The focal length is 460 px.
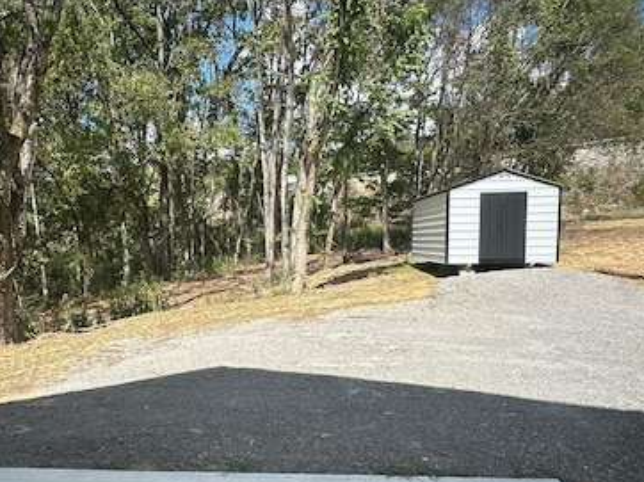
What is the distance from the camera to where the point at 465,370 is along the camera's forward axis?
3825 millimetres

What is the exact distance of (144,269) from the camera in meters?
13.5

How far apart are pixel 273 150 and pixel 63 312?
6.28 meters

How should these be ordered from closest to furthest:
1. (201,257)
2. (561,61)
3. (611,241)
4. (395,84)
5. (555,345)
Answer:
(555,345) → (395,84) → (611,241) → (561,61) → (201,257)

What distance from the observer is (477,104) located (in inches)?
629

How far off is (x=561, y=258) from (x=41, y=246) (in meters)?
12.0

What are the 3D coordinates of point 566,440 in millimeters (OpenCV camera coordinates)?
(1262, 1070, 2597)

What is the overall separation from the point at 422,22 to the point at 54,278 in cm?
1053

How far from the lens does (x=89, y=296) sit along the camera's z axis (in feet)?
36.1

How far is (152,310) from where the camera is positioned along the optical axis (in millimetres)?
8615

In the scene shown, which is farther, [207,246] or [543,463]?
[207,246]

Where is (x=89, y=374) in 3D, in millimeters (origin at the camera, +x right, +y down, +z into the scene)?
(-2057, 1181, 3739)

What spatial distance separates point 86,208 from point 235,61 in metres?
7.13

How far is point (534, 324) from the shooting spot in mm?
5731

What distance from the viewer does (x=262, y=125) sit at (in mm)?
12562

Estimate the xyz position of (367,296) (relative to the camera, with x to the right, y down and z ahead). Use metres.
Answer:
(0.72, 1.01, 8.27)

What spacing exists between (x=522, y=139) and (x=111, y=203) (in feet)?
44.7

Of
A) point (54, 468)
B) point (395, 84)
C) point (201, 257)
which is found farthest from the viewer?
point (201, 257)

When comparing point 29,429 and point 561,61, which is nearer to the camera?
point 29,429

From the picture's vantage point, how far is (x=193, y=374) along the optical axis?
3684 mm

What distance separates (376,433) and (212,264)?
46.4ft

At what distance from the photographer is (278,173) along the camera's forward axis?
15205 mm

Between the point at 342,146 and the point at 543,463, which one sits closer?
the point at 543,463
